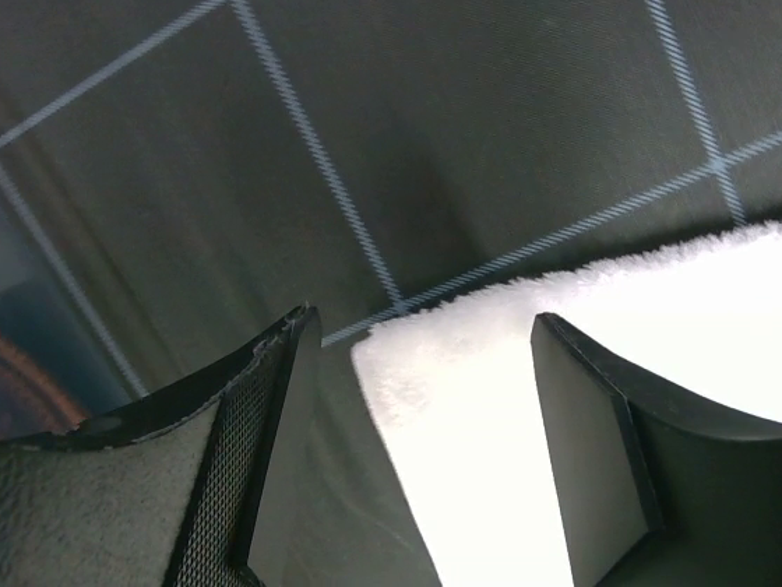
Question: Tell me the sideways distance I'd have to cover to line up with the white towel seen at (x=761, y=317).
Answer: right by 10.2 centimeters

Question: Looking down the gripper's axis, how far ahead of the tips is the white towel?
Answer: 0.9 centimeters

